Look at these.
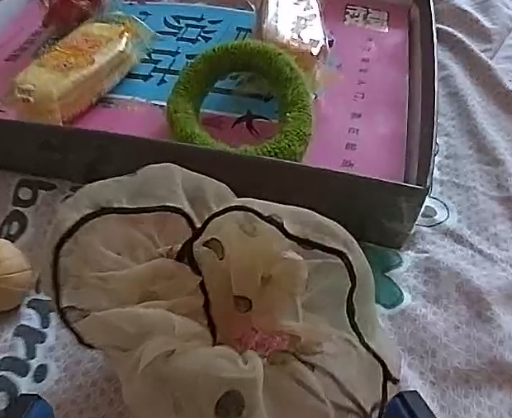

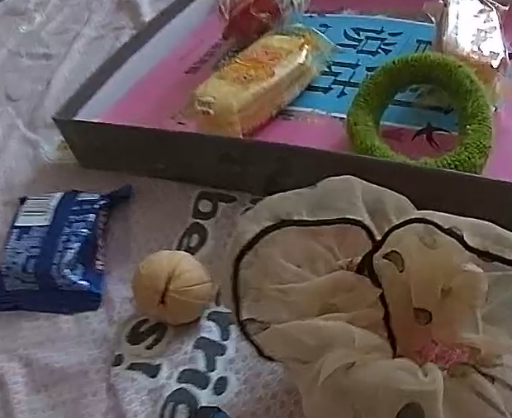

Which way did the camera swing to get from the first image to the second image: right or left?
left
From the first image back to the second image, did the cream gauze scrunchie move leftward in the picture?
no
